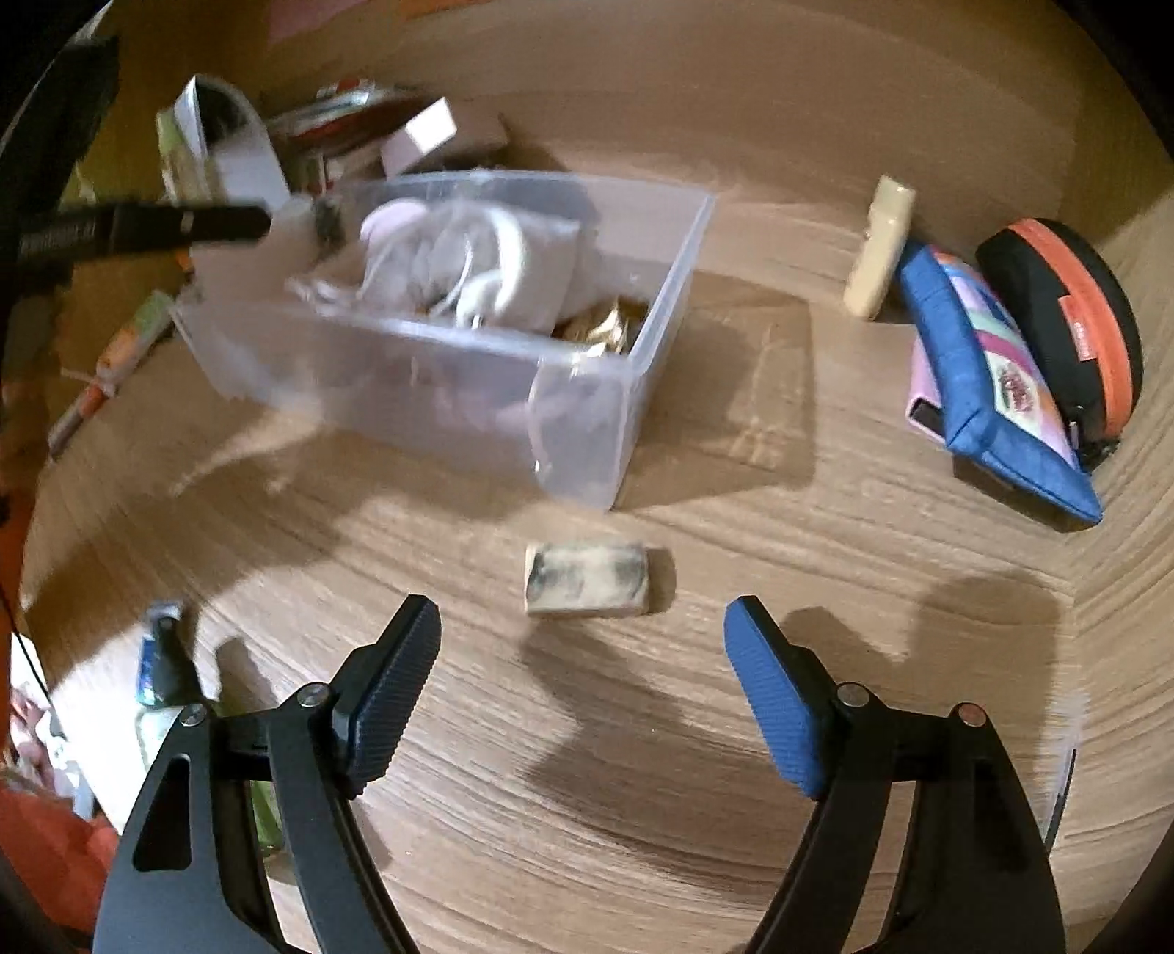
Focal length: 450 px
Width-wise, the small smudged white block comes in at 2.4 cm.
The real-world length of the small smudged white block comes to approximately 3.9 cm.
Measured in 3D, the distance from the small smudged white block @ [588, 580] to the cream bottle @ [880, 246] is 26.3 cm.
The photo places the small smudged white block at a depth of 14.2 cm.
